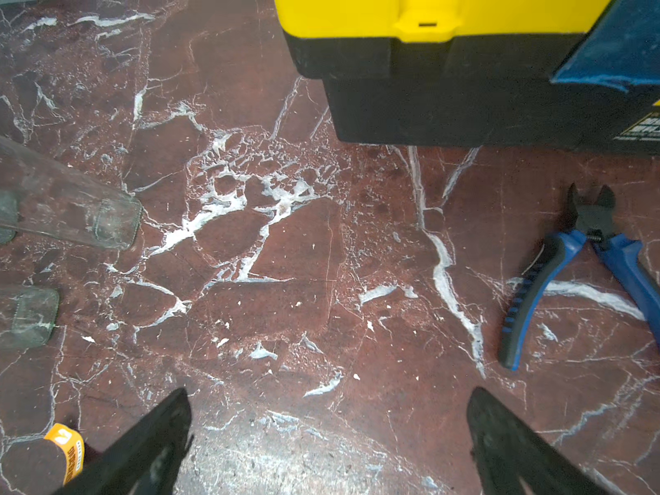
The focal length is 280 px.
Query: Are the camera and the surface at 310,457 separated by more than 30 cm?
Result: No
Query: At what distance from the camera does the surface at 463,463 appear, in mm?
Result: 213 mm
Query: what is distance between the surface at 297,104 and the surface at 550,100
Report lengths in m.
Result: 0.215 m
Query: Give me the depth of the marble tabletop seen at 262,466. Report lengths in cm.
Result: 23.3 cm
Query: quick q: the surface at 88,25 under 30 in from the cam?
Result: Yes
